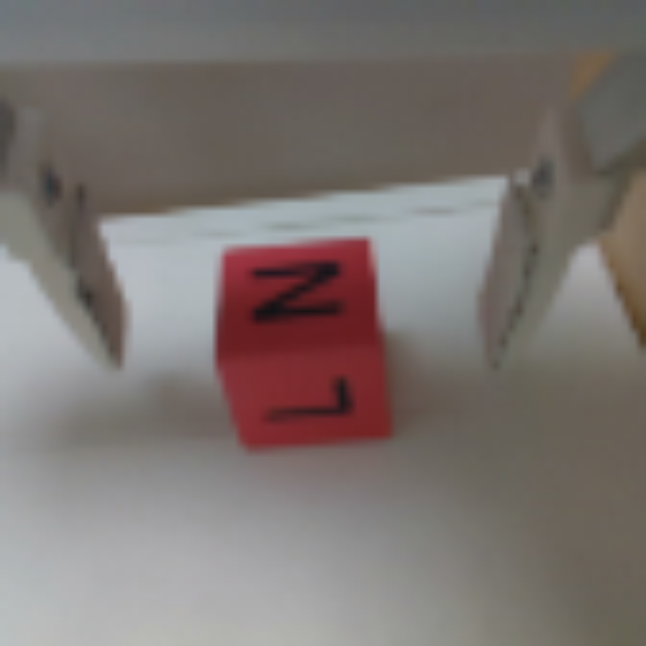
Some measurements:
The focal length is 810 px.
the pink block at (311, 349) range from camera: 154 millimeters
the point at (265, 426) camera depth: 173 millimeters
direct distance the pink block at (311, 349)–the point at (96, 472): 60 millimeters
